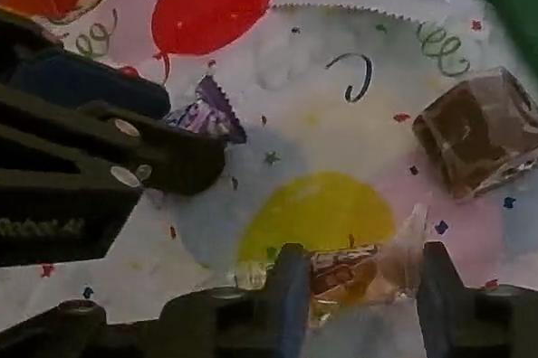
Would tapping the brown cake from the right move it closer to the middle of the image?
yes
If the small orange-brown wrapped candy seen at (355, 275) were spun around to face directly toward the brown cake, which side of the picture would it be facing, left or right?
right
